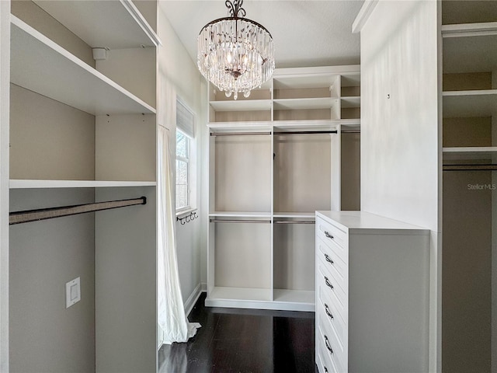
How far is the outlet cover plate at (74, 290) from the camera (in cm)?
119.7
